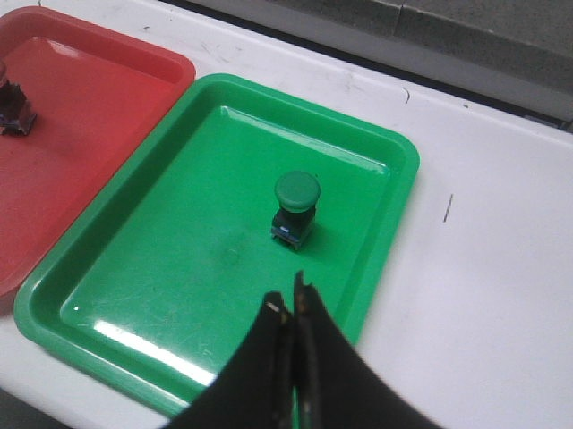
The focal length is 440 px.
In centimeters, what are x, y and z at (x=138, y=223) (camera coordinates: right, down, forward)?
(-13.7, 1.9, 41.6)

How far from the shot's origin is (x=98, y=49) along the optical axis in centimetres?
53.4

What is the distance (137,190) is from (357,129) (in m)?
0.231

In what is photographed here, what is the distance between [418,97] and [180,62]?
0.934ft

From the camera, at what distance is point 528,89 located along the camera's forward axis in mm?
505

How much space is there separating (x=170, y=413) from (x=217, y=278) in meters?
0.116

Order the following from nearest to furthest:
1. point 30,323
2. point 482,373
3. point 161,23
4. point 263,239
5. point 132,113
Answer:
point 30,323, point 482,373, point 263,239, point 132,113, point 161,23

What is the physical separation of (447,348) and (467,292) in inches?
2.27

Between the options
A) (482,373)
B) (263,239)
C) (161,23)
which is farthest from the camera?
(161,23)

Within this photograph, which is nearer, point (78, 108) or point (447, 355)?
point (447, 355)

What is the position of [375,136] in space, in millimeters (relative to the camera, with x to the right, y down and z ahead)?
(96, -71, 460)

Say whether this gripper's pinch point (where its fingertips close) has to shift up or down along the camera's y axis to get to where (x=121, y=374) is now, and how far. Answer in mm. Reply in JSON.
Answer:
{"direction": "down", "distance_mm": 90}

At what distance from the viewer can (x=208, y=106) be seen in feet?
1.625

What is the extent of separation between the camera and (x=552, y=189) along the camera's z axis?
18.53 inches

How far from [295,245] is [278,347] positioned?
0.316m

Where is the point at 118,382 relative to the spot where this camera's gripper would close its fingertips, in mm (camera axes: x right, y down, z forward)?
(-120, 95, 199)

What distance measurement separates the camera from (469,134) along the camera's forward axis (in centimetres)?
50.7

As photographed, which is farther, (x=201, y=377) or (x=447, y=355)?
(x=447, y=355)

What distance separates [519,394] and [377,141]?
259mm

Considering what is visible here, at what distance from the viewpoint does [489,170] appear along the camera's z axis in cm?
48.0

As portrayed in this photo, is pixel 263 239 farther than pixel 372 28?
No

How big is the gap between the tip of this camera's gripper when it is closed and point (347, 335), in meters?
0.242

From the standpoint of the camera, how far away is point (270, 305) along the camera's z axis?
0.103 meters

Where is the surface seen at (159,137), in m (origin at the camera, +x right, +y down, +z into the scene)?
(-0.124, -0.067, 0.442)

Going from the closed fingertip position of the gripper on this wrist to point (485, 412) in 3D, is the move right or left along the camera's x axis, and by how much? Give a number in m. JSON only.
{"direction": "right", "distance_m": 0.153}

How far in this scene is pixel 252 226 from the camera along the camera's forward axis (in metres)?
0.422

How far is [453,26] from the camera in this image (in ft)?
1.537
